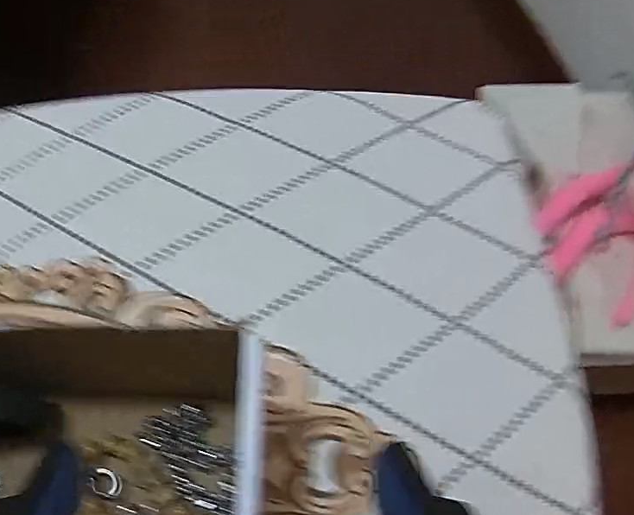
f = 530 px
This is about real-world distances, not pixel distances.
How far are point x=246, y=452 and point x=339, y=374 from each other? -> 9.6 cm
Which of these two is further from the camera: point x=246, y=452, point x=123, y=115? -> Point x=123, y=115
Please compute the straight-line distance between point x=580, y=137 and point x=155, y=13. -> 96.4 cm
